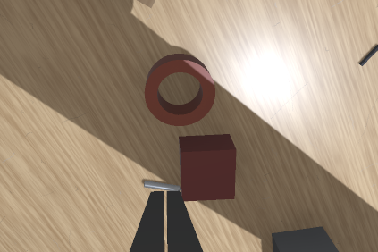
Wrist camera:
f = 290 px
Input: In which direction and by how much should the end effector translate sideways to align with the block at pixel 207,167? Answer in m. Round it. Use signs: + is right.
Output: +0.03
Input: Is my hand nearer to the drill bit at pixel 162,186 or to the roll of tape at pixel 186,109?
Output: roll of tape
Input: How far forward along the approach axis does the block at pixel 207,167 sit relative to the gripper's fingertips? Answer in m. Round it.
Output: 0.10
